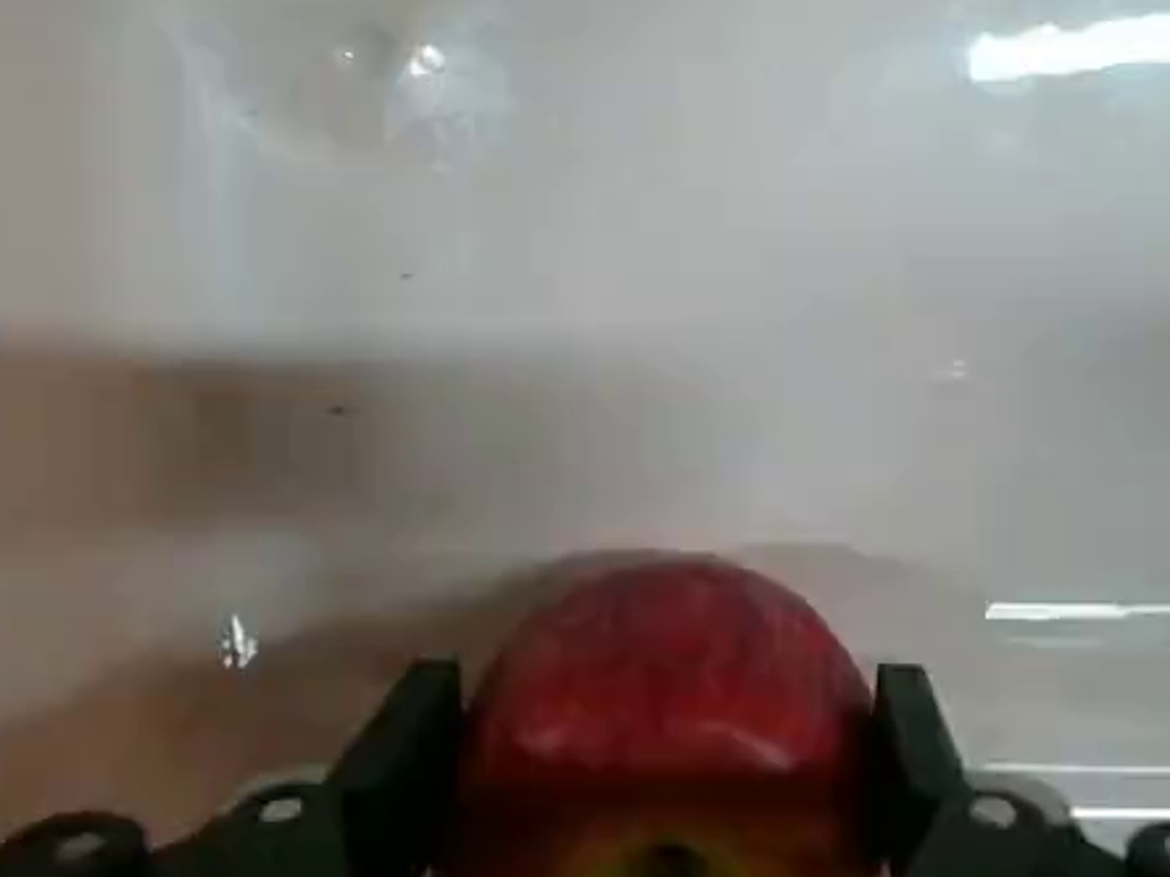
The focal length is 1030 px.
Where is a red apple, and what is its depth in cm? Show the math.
Position in the image: (654, 833)
Edges: (462, 772), (860, 772)
Apparent size = 860 - 462 = 398 px
Actual size ~ 5.2 cm
Distance = focal length * actual size / apparent size = 1030 * 5.2 / 398 = 13.5 cm
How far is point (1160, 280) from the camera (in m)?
0.180
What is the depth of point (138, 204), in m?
0.181
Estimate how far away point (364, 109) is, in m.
0.177
